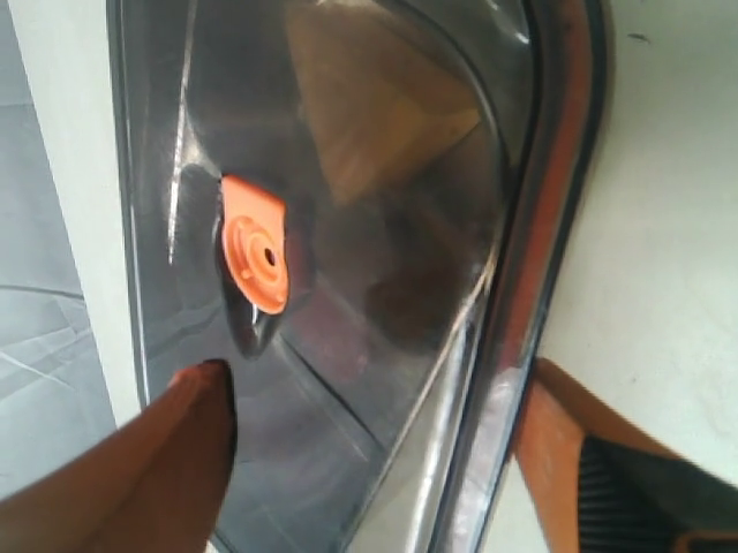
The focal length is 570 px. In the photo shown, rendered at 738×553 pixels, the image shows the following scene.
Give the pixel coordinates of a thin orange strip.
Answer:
(565, 173)

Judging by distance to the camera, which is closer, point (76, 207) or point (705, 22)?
point (705, 22)

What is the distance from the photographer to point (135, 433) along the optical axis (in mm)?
87

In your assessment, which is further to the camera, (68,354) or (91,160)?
(68,354)

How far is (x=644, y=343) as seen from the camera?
160mm

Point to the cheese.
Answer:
(375, 121)

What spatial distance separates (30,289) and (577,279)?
1.948 ft

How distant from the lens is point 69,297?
622 mm

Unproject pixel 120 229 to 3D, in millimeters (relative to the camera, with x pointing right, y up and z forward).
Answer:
(-192, 16, 443)

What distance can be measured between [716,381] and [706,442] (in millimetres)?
19

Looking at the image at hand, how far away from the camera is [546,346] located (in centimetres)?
18.3

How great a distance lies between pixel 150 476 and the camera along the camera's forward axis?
7.8 cm

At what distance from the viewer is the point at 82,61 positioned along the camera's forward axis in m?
0.42

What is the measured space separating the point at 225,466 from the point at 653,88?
13.1cm

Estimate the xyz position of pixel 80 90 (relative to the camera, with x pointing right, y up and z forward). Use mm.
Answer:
(-219, 122, 436)

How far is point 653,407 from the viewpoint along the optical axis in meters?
0.16

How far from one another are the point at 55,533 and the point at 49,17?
49.1 centimetres

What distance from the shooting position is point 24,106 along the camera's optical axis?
22.78 inches

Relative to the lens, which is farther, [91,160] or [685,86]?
[91,160]
